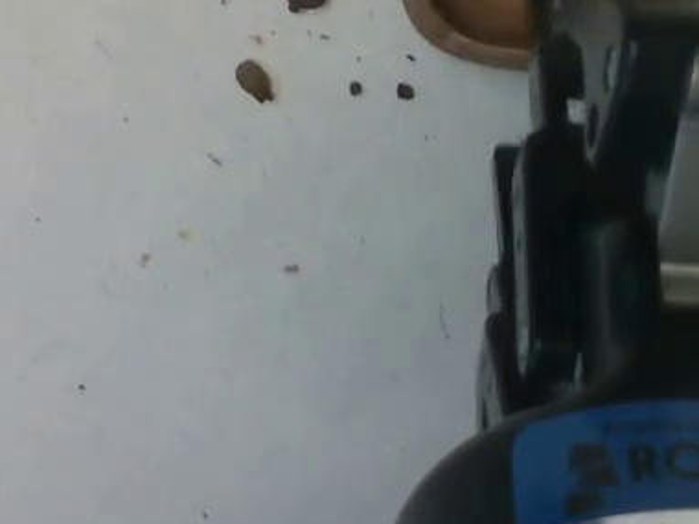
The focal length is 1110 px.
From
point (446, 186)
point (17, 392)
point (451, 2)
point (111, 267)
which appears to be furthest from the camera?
point (17, 392)

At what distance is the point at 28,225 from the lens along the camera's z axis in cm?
36.5

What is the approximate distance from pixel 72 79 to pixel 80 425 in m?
0.14

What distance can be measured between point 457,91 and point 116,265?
0.13 m

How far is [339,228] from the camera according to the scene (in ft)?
1.09

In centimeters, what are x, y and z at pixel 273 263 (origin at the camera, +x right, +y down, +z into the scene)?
(-2.4, 0.1, 34.7)

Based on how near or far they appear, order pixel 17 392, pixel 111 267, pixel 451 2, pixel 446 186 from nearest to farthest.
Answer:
pixel 451 2 → pixel 446 186 → pixel 111 267 → pixel 17 392

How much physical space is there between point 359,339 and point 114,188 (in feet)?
0.29

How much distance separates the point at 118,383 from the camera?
1.302 ft

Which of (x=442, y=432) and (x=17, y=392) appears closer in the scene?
(x=442, y=432)

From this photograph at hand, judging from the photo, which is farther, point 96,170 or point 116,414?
point 116,414

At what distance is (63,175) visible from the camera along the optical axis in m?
0.35

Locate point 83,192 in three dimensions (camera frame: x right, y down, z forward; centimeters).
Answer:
(-8.2, -2.2, 35.2)

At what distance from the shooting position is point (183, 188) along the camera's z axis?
0.34 meters

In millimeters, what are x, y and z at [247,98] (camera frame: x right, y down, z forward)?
(-29, -46, 315)

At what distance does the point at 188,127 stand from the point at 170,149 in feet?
0.04

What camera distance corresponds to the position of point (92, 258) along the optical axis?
36.6 cm

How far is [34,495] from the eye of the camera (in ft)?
1.46

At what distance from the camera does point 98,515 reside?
44.3cm

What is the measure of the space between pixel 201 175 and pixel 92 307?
0.07 meters

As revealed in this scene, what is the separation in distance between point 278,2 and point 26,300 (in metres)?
0.15

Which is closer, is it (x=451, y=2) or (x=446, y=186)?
(x=451, y=2)

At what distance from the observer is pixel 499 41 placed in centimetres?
27.6
